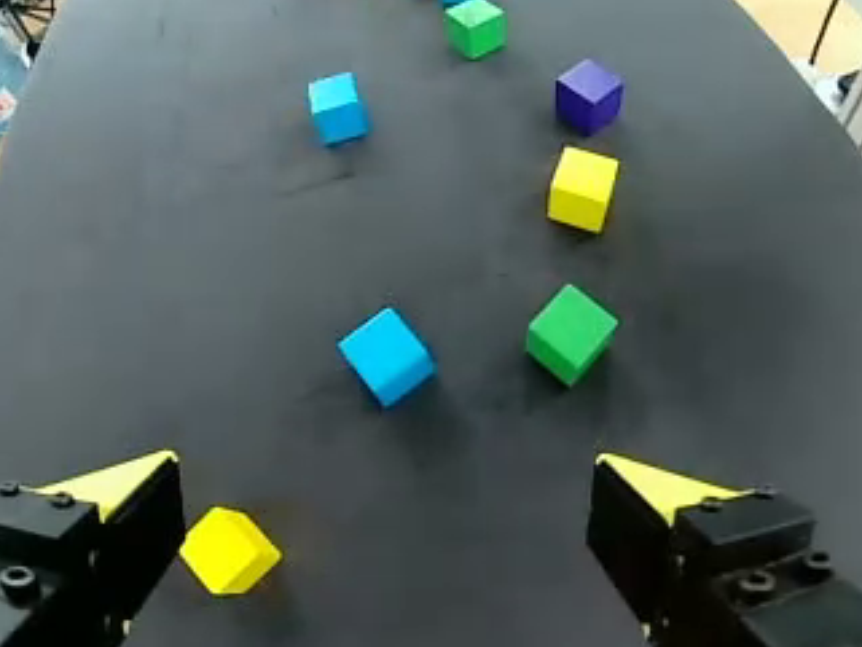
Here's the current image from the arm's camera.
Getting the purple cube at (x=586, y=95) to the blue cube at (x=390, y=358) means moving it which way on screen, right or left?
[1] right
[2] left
2
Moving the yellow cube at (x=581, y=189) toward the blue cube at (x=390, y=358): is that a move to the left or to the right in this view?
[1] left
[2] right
1
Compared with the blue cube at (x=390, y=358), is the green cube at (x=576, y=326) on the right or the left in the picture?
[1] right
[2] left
1
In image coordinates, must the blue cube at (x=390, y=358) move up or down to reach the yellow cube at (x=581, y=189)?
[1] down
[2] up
2
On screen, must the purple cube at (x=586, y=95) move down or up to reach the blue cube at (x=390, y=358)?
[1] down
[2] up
1
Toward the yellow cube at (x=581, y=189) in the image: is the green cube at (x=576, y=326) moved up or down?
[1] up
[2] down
1
